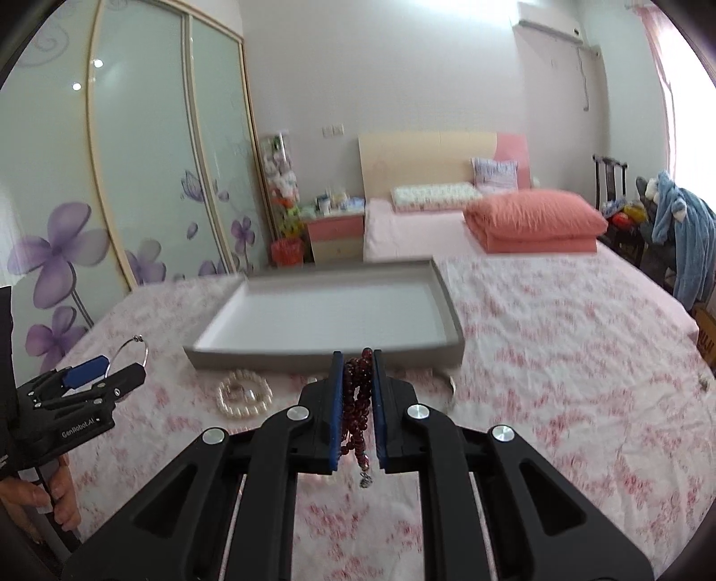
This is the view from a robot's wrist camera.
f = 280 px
Depth order question: does point (x=488, y=79) come after point (x=406, y=418) going away from the camera? (Y/N)
Answer: Y
Please report the distance between the lens and point (x=389, y=55). Give it in centimeters. Number only.
Answer: 164.1
Which of point (x=137, y=306) or point (x=374, y=101) is the shorter distance from the camera?
Answer: point (x=137, y=306)
For the log: distance between point (x=374, y=101) and point (x=137, y=306), in centimeters? Number only.
Answer: 218.8
Work out how far point (x=209, y=352) is from the camera's viewpoint. Give it in centimeters. Number only.
Answer: 27.8
How far off is point (x=308, y=365) from whoever took this picture, in centimeters? Number only.
Answer: 27.2
